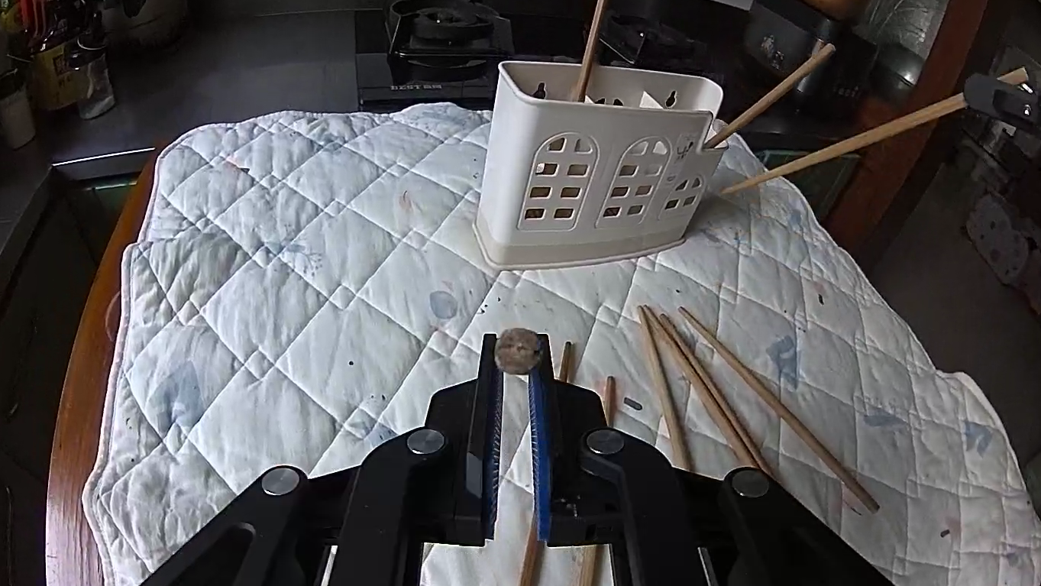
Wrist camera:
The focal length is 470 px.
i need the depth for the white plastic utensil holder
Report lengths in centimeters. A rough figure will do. 33 cm
